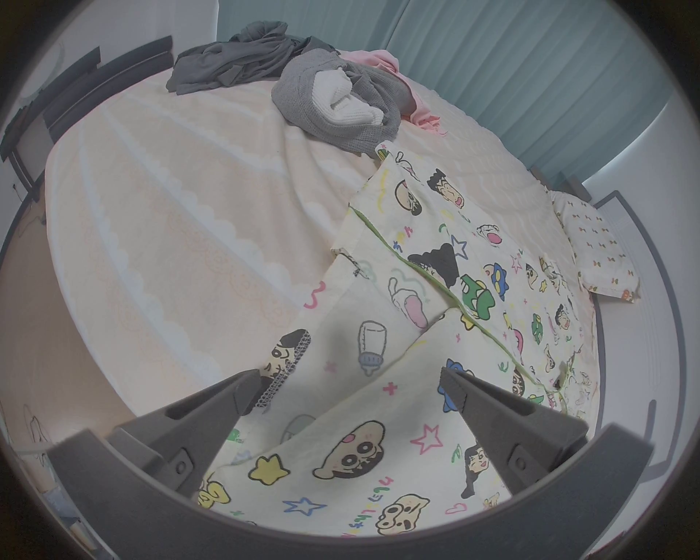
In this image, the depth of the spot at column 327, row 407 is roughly 0.10 m.
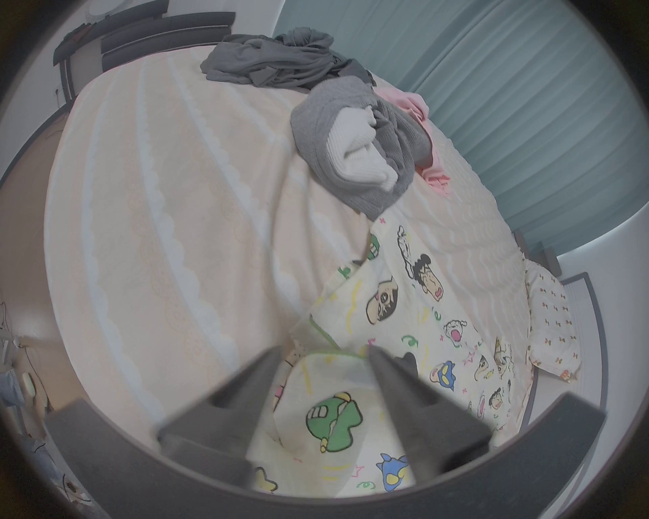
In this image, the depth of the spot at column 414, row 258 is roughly 0.20 m.
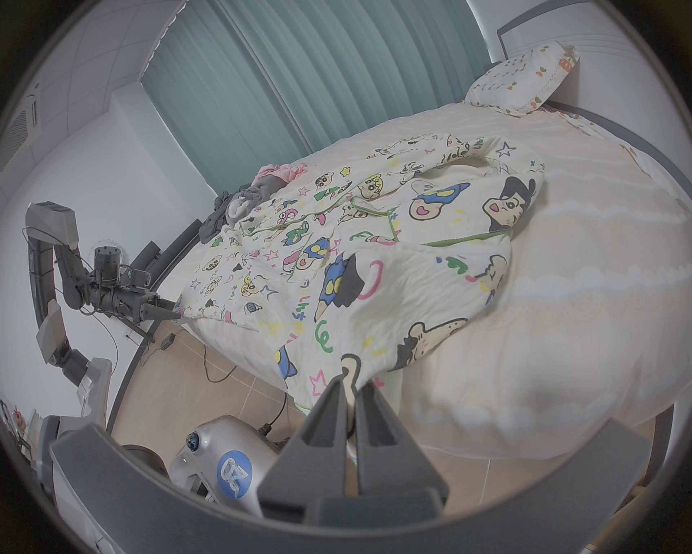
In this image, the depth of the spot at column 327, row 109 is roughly 1.17 m.
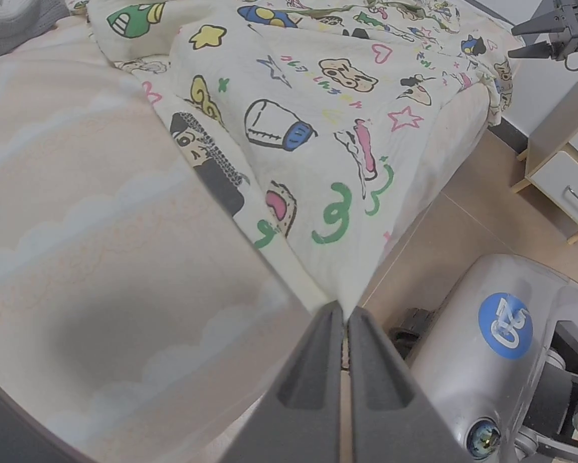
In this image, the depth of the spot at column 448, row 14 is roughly 0.28 m.
